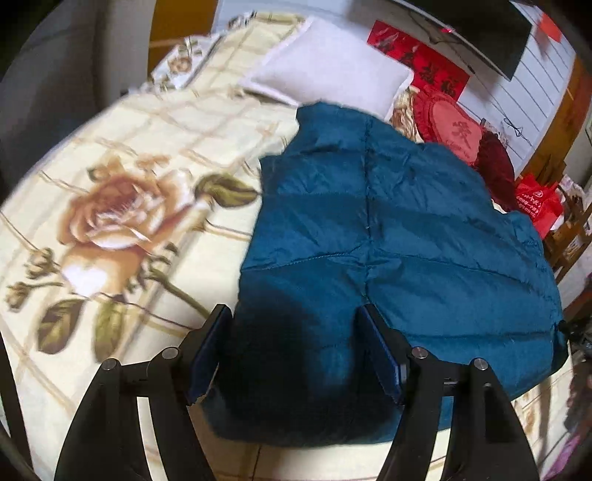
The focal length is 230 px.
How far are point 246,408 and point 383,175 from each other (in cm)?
19.4

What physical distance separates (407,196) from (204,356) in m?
0.183

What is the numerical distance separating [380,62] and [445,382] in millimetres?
754

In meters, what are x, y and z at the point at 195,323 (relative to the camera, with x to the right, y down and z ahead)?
(-0.071, 0.053, 0.144)

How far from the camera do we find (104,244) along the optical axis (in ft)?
0.506

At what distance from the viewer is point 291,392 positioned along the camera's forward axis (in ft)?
0.308

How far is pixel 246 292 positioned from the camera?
123 millimetres

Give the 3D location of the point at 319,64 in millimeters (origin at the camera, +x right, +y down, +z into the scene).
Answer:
(59, -470, 438)

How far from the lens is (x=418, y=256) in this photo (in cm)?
14.6

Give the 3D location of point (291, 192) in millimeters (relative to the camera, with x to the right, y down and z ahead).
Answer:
(-3, -41, 163)

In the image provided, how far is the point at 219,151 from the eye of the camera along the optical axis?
0.266 metres

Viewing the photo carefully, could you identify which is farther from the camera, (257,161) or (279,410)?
(257,161)

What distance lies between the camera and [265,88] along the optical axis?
0.457 meters

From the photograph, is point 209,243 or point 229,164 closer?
point 209,243

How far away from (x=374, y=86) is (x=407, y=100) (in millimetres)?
348

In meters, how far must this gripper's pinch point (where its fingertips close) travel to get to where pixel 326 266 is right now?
0.030

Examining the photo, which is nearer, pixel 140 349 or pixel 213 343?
pixel 213 343

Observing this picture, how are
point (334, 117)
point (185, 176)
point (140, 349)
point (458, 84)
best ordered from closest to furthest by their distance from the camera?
1. point (140, 349)
2. point (334, 117)
3. point (185, 176)
4. point (458, 84)

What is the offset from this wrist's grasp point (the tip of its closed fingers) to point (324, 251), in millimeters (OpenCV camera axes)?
(18, -33, 7)

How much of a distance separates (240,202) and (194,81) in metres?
0.568

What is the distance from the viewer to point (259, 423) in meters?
0.086

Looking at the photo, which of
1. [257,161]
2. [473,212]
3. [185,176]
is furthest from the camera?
[257,161]

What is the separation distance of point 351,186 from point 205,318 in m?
0.148

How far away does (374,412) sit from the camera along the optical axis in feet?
0.288

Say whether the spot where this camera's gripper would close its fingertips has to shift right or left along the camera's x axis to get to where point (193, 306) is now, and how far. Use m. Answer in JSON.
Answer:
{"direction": "left", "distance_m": 0.074}

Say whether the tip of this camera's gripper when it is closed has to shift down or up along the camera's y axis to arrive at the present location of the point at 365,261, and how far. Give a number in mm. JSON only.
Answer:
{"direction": "up", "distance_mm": 27}

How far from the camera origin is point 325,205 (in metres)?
0.156
